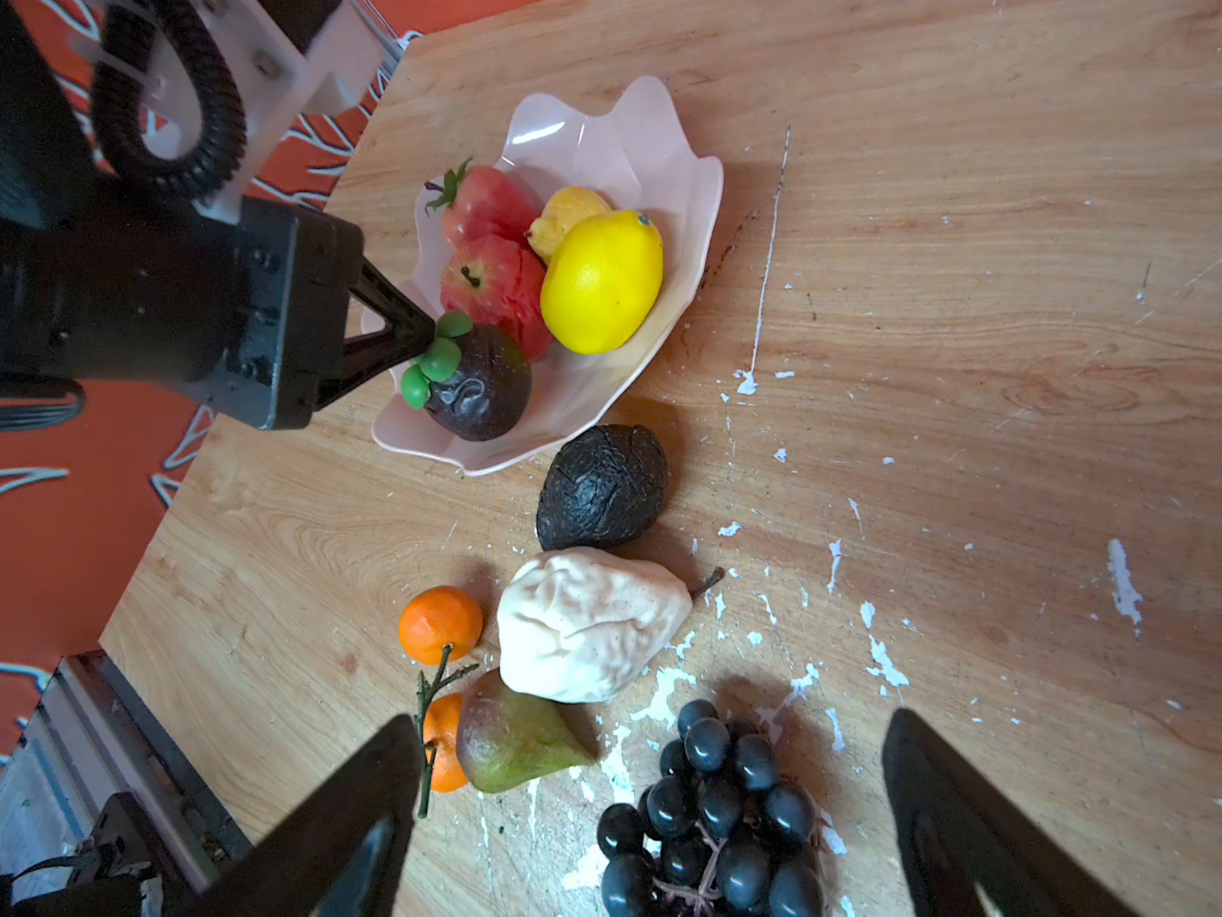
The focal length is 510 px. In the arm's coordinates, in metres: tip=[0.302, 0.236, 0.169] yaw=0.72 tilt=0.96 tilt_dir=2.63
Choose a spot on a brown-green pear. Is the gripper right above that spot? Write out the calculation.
Brown-green pear: pixel (515, 743)
Where the gripper would land: (812, 715)
Gap right in the picture ≈ -0.127 m
Gap up in the picture ≈ -0.011 m
Picture right, in the arm's axes = (cos(yaw), sin(yaw)) = (cos(0.72), sin(0.72)) = (0.752, 0.659)
Picture up, in the arm's axes = (-sin(yaw), cos(yaw)) = (-0.659, 0.752)
Move = gap right × picture right + gap up × picture up = -0.127 × (0.752, 0.659) + (-0.011) × (-0.659, 0.752) = (-0.088, -0.092) m
Target = tip + move = (0.302, 0.236) + (-0.088, -0.092) = (0.214, 0.144) m
Distance to move = √((-0.088)² + (-0.092)²) = 0.127 m
Lined up (within 0.02 m)? 0.127 ≥ 0.02, so no
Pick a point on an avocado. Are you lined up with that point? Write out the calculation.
Avocado: pixel (602, 489)
Where the gripper would land: (812, 715)
Gap right in the picture ≈ -0.077 m
Gap up in the picture ≈ 0.091 m
Picture right, in the arm's axes = (cos(yaw), sin(yaw)) = (cos(0.72), sin(0.72)) = (0.752, 0.659)
Picture up, in the arm's axes = (-sin(yaw), cos(yaw)) = (-0.659, 0.752)
Move = gap right × picture right + gap up × picture up = -0.077 × (0.752, 0.659) + 0.091 × (-0.659, 0.752) = (-0.118, 0.018) m
Target = tip + move = (0.302, 0.236) + (-0.118, 0.018) = (0.184, 0.254) m
Distance to move = √((-0.118)² + 0.018²) = 0.119 m
Lined up (within 0.02 m)? 0.119 ≥ 0.02, so no
